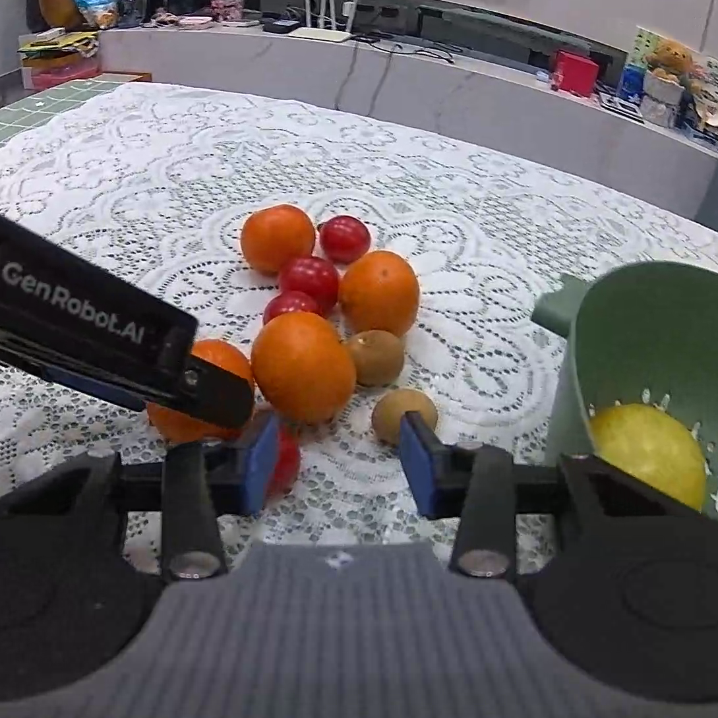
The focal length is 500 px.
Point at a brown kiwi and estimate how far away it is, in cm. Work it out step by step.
Location: (382, 424)
Endpoints: (372, 426), (432, 402)
Size in the image = sqrt((432 - 372)^2 + (426 - 402)^2) = 65 px
Actual size ≈ 2.7 cm
Depth = focal length * actual size / size in the image = 500 * 2.7 / 65 = 20.8 cm
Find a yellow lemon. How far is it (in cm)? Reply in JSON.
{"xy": [649, 445], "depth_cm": 14.7}
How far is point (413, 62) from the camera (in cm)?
141.4
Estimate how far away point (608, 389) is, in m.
0.223
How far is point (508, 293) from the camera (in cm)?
30.7
